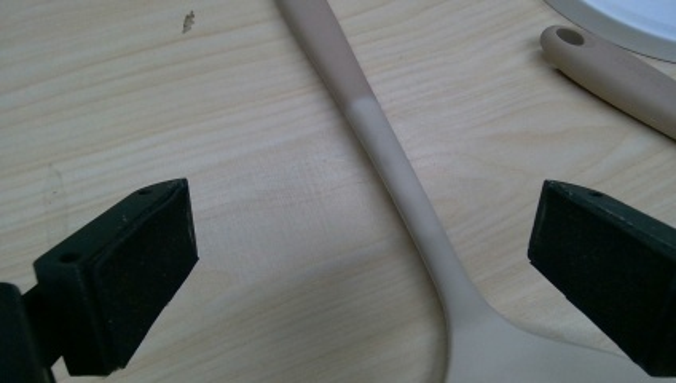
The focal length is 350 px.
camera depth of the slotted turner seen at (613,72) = 16.4 cm
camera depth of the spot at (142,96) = 17.8 cm
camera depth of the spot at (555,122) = 17.1 cm
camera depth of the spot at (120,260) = 6.4 cm
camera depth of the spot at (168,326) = 14.1 cm
